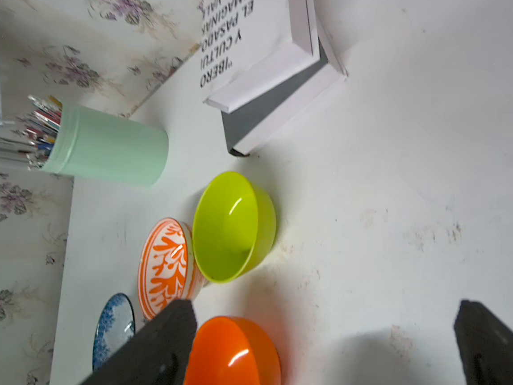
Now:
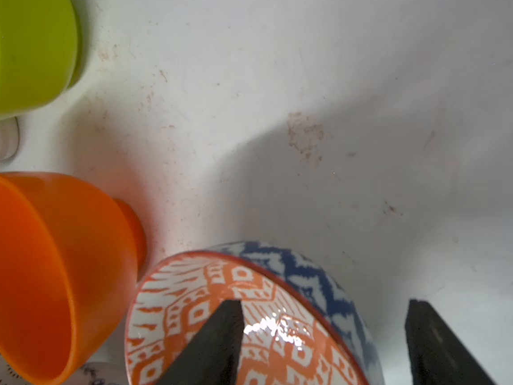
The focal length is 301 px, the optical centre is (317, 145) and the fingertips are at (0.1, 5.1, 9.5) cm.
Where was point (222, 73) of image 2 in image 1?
[355, 287]
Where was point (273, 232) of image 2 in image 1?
out of view
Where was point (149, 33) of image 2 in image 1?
[315, 247]
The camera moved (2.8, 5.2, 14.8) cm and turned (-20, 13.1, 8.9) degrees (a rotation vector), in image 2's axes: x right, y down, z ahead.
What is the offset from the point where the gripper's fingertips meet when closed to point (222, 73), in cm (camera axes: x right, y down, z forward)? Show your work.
Match in image 1: (355, 287)
Lens distortion: small, but non-square pixels can throw off triangulation
Depth by eye ≈ 15.8 cm
Right of the camera ≈ -5.0 cm
Down from the camera ≈ -3.5 cm
Offset = (right, down, depth) - fingertips = (-5.0, -3.5, 15.8) - (0.1, 5.1, 9.5) = (-5.1, -8.6, 6.3) cm
Between the fingers? no
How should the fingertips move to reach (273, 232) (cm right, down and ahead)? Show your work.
Match in image 1: out of view, so can't triangulate
Depth by eye ≈ 15.9 cm
Right of the camera ≈ -2.3 cm
Down from the camera ≈ 4.2 cm
Offset = (right, down, depth) - fingertips = (-2.3, 4.2, 15.9) - (0.1, 5.1, 9.5) = (-2.4, -0.9, 6.4) cm
Between the fingers? no
